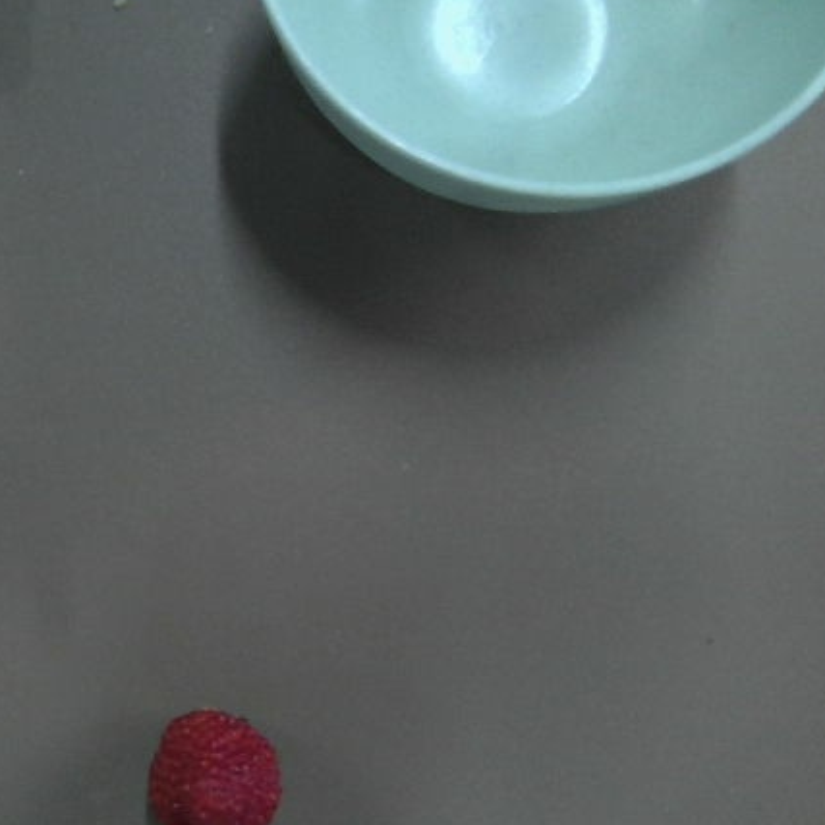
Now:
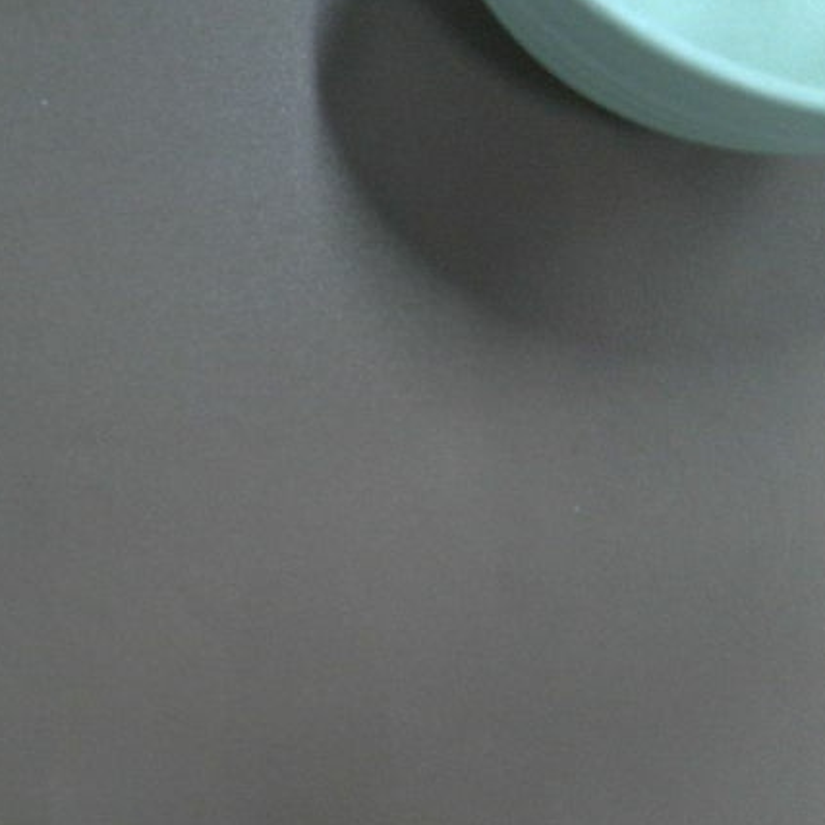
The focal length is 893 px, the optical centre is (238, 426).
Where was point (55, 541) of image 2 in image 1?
[25, 490]
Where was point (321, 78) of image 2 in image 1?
[223, 153]
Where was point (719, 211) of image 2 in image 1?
[516, 250]
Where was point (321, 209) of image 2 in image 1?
[221, 249]
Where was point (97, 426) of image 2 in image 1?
[57, 407]
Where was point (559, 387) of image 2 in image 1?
[393, 379]
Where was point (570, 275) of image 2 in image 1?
[404, 297]
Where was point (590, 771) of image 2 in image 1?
[411, 661]
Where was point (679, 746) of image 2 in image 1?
[477, 644]
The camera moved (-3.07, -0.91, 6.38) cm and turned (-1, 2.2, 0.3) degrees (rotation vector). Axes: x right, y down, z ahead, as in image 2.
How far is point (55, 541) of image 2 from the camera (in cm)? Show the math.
In image 1: (25, 490)
Lens distortion: small
Without the rotation = (25, 490) rotated by (1, -2.2, -0.3) degrees = (-11, 476)
Shift in x = -11 - 55 = -66 px
Pixels from centre = -11 - 238 = -249 px
Depth = (focal length · move right - pixels from centre · move ahead) / shift = (893 · (-3.07) - (-249) · 6.38) / (-66) = (-2741.51 - (-1588.62)) / (-66) = -1152.89 / (-66) = 17.5 cm
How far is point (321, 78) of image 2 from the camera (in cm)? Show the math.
In image 1: (223, 153)
Lens distortion: small
Without the rotation = (223, 153) rotated by (1, -2.2, -0.3) degrees = (187, 136)
Shift in x = 187 - 321 = -134 px
Pixels from centre = 187 - 238 = -51 px
Depth = (focal length · move right - pixels from centre · move ahead) / shift = (893 · (-3.07) - (-51) · 6.38) / (-134) = (-2741.51 - (-325.38)) / (-134) = -2416.13 / (-134) = 18.0 cm
